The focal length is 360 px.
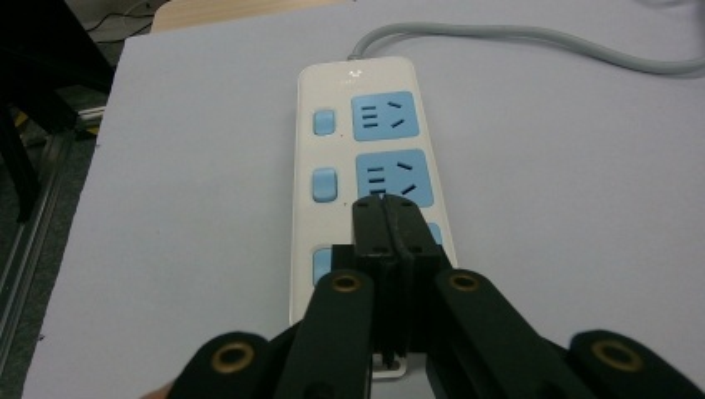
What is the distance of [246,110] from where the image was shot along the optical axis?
0.247m

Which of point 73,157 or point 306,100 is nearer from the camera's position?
point 306,100

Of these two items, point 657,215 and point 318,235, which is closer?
point 318,235

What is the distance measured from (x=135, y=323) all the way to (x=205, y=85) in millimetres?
170

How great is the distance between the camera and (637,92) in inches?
8.93

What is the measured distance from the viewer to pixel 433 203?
0.536ft

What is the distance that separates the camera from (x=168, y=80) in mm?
271

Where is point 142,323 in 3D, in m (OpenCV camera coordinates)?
(-0.103, 0.060, 0.175)

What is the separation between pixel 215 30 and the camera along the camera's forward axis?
30.2cm

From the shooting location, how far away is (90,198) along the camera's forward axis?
0.715ft

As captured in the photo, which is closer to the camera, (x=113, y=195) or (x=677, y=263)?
(x=677, y=263)

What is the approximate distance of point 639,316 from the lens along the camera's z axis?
15.9 centimetres

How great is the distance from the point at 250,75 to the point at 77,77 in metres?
1.122

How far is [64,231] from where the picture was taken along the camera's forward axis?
1.004 m

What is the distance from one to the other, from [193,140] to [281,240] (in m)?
0.100

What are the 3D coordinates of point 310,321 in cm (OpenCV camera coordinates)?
(-0.7, 2.0, 6.0)

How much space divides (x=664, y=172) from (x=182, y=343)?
26.5cm

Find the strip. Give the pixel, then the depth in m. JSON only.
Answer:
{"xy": [333, 100], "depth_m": 0.204}
